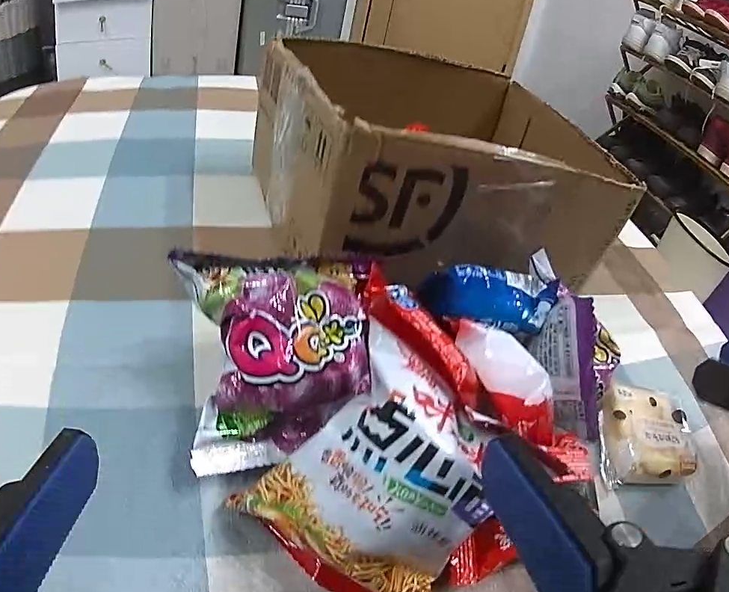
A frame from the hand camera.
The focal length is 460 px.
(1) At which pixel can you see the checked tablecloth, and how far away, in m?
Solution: column 16, row 312, 0.225m
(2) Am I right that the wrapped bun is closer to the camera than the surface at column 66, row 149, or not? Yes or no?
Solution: yes
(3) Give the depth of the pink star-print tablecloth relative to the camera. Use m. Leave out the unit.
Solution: not in the image
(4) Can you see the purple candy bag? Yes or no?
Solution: yes
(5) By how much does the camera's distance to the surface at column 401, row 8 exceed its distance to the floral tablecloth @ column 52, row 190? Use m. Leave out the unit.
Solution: floral tablecloth not visible
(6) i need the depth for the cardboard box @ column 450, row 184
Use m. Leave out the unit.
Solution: 0.241
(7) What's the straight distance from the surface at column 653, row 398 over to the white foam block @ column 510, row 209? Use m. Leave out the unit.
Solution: not found
